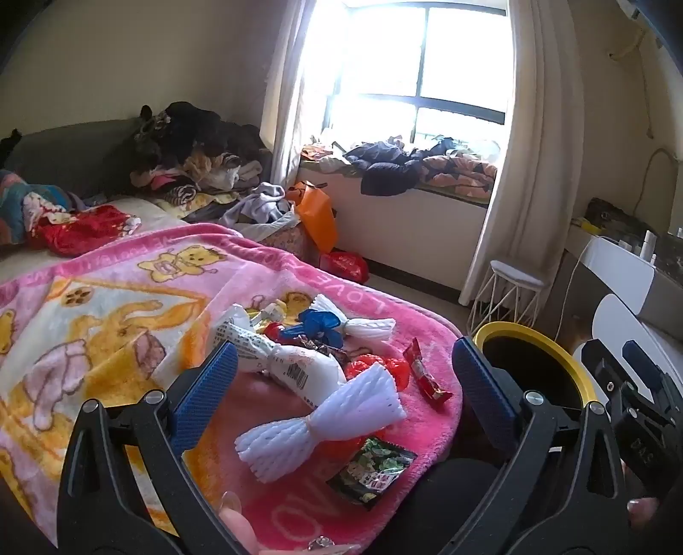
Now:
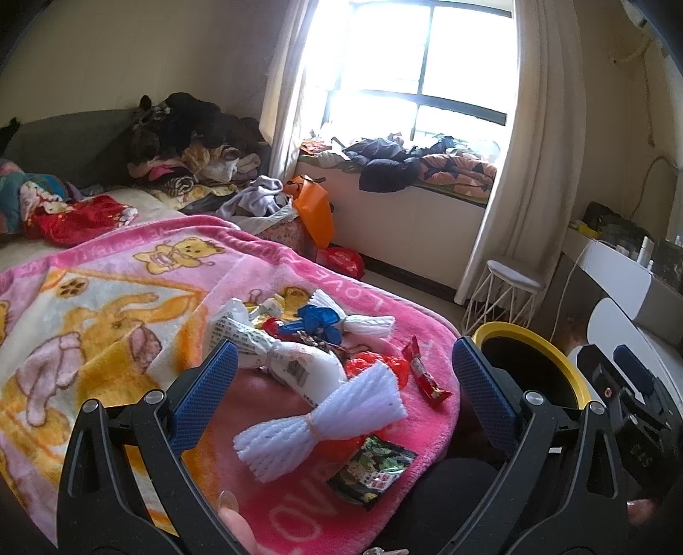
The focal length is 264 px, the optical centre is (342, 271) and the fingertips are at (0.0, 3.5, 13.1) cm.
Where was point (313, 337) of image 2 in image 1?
[313, 341]
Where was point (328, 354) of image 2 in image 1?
[328, 357]
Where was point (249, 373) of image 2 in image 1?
[251, 376]
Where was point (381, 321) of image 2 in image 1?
[382, 324]
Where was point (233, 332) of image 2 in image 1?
[234, 337]
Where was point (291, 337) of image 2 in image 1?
[292, 341]
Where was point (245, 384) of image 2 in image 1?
[247, 387]
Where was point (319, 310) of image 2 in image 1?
[320, 314]
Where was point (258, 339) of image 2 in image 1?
[259, 343]
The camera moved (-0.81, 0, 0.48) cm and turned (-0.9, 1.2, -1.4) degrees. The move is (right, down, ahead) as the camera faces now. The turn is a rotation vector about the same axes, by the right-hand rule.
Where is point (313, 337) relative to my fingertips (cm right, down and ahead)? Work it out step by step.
Same point in image 1: (313, 341)
Lens distortion: small
Corrected for the turn = (313, 341) rotated by (0.9, -1.2, 1.4) degrees = (306, 336)
Parallax in x = 306 - 313 = -7 px, too small to triangulate
Depth by eye: about 31.6 cm
Right of the camera: about -3.6 cm
Down from the camera: about 8.1 cm
Offset = (right, down, depth) - fingertips = (-3.6, 8.1, 31.6) - (0.0, 3.5, 13.1) = (-3.6, 4.6, 18.5) cm
Would closing now pinch that exact spot? no
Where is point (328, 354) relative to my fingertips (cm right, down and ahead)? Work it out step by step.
Same point in image 1: (328, 357)
Lens distortion: small
Corrected for the turn = (328, 357) rotated by (0.9, -1.2, 1.4) degrees = (320, 352)
Parallax in x = 320 - 328 = -8 px, too small to triangulate
Depth by eye: about 24.6 cm
Right of the camera: about -1.3 cm
Down from the camera: about 8.0 cm
Offset = (right, down, depth) - fingertips = (-1.3, 8.0, 24.6) - (0.0, 3.5, 13.1) = (-1.3, 4.5, 11.5) cm
Would closing now pinch that exact spot? no
